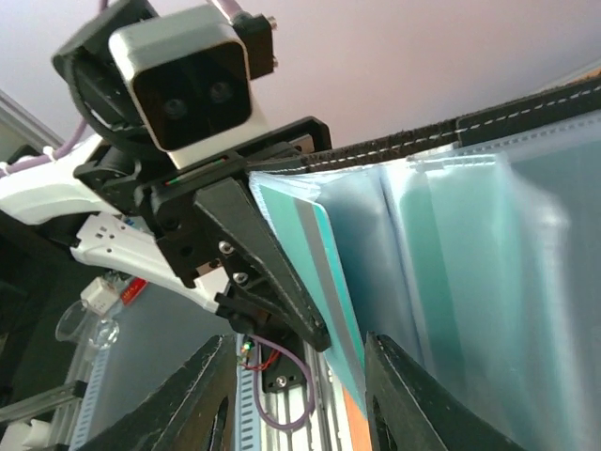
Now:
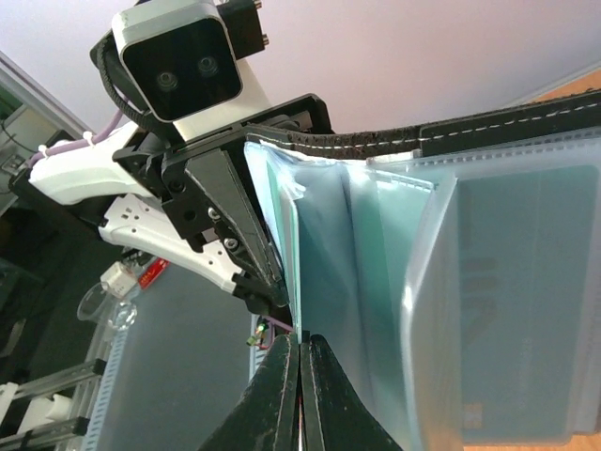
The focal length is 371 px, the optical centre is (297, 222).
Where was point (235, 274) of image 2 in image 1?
[218, 294]
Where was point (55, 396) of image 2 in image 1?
[33, 422]
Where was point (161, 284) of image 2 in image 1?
[144, 299]
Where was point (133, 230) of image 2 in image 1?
[109, 250]
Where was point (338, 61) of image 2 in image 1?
[320, 68]
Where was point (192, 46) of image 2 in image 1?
moved
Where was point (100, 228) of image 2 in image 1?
[73, 249]
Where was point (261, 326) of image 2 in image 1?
[247, 344]
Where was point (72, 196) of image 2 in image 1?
[37, 216]
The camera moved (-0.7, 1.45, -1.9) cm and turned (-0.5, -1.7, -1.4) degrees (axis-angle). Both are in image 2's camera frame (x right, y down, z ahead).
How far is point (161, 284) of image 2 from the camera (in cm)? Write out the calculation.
Same point in image 1: (144, 299)
Lens distortion: small
Without the rotation = (144, 299) rotated by (0.5, 1.7, 1.4) degrees = (155, 291)
Shift in y = 291 − 284 = 7 px, too small to triangulate
Depth by eye ≈ 85.7 cm
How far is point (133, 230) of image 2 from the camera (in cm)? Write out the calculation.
Same point in image 1: (109, 250)
Lens distortion: small
Without the rotation = (109, 250) rotated by (0.5, 1.7, 1.4) degrees = (122, 242)
Shift in y = 242 − 230 = 12 px
Pixels from centre = 242 − 222 = 20 px
Depth = (focal length × move down − pixels from centre × move ahead) ÷ shift = (371 × 1.45 − 20 × (-1.9)) ÷ 12 = (537.95 − (-38)) ÷ 12 = 575.95 ÷ 12 = 48.0 cm
